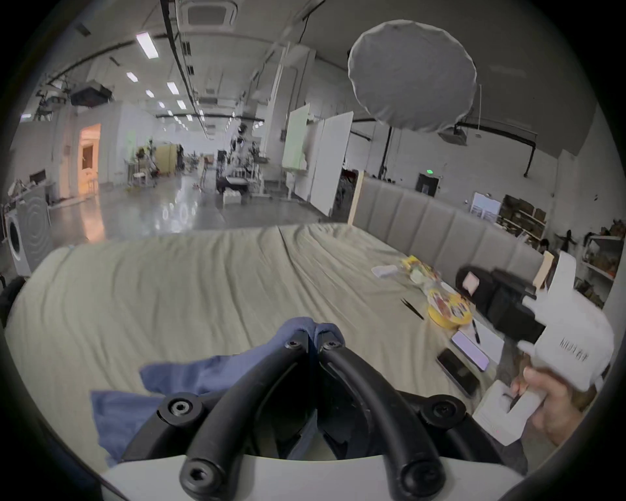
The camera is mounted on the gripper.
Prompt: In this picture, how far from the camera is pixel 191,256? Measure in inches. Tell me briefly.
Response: Pixel 191,256 has a depth from the camera of 23.3 in.

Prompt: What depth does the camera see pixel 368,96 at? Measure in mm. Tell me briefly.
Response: The camera is separated from pixel 368,96 by 885 mm.

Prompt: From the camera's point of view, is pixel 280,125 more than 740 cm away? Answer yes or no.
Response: no

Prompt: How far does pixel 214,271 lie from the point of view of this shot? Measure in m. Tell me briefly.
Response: From the viewpoint of this photo, pixel 214,271 is 0.547 m away.

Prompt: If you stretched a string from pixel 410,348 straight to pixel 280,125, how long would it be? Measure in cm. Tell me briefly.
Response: The vector from pixel 410,348 to pixel 280,125 has a length of 624.2 cm.

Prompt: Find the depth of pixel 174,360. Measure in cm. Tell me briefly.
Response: Pixel 174,360 lies at roughly 25.7 cm from the camera.

